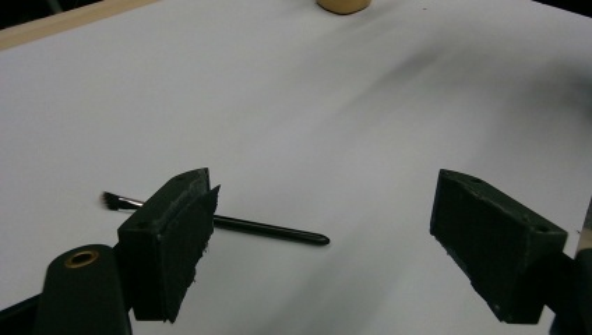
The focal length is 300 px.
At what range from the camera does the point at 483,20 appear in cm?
41.5

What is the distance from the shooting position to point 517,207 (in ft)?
0.243

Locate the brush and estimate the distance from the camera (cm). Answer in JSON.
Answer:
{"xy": [231, 224], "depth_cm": 20.4}

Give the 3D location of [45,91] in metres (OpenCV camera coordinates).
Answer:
(-0.231, -0.071, 0.277)

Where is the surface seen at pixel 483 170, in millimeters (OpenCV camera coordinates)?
(155, 3, 249)

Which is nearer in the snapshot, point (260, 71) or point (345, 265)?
point (345, 265)

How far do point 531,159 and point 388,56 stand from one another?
177mm

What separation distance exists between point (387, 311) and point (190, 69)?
0.281 metres

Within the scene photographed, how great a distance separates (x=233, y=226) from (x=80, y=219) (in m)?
0.103

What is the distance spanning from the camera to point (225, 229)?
20.4cm

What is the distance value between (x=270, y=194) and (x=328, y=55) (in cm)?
19.6

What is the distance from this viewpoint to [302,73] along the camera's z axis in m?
0.317

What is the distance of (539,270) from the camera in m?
0.068

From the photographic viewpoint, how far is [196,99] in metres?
0.283

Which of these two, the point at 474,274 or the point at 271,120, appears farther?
the point at 271,120

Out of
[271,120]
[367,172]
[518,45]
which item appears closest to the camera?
[367,172]

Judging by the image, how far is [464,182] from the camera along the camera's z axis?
8.6cm

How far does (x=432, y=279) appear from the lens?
191 millimetres
